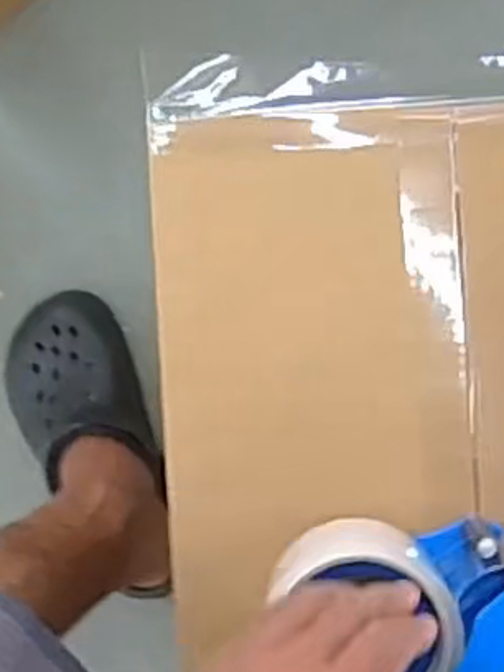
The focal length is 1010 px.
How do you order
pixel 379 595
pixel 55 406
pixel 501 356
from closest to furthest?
pixel 379 595, pixel 501 356, pixel 55 406

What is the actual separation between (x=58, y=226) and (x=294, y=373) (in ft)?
1.222

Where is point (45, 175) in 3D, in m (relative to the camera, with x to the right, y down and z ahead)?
(-0.165, -0.129, 0.844)

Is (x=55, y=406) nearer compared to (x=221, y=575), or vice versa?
(x=221, y=575)

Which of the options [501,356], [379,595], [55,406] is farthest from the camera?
[55,406]

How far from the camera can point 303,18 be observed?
0.835m

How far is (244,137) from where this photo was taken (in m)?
0.534

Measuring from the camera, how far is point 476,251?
518 mm

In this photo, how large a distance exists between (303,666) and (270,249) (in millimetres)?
230

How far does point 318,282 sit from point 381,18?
0.405 meters

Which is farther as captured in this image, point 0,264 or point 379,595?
point 0,264

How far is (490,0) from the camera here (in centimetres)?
85.8

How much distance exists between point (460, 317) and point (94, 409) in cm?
34.6

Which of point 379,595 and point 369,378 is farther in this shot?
point 369,378

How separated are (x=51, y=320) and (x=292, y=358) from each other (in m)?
0.335

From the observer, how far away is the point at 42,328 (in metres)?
0.815

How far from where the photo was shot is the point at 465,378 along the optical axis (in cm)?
51.8

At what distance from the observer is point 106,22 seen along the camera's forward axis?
819mm

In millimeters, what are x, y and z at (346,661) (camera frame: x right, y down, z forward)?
(37, 127, 384)

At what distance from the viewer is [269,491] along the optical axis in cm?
53.1

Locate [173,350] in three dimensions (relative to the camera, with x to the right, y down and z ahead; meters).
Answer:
(-0.041, 0.008, 0.538)

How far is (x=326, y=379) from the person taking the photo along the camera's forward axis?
53.0 centimetres

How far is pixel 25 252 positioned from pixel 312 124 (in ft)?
1.270
